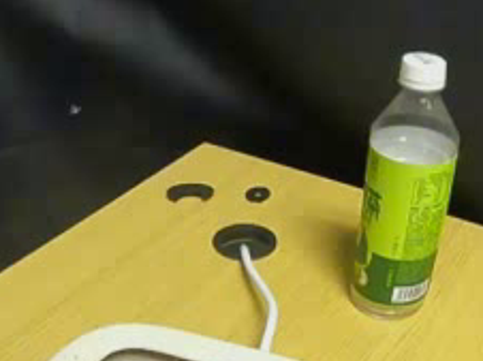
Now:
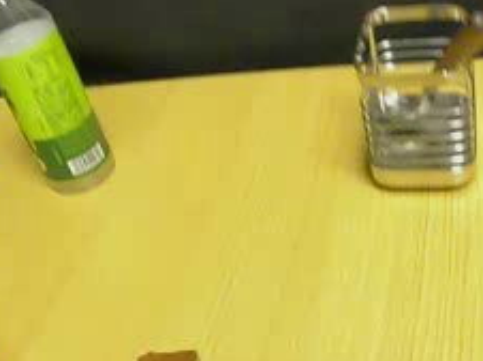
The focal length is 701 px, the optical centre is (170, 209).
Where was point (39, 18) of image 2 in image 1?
[446, 133]
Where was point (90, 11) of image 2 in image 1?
hidden
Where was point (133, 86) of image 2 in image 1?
hidden
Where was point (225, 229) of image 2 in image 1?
out of view
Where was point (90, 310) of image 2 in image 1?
out of view
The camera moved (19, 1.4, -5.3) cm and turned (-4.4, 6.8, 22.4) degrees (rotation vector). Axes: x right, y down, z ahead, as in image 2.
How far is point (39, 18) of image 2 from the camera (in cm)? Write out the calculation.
In image 1: (446, 133)
Lens distortion: too large to triangulate
Depth ≈ 50.5 cm
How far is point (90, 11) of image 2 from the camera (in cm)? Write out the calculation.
In image 1: hidden, so can't triangulate
Depth ≈ 69.3 cm
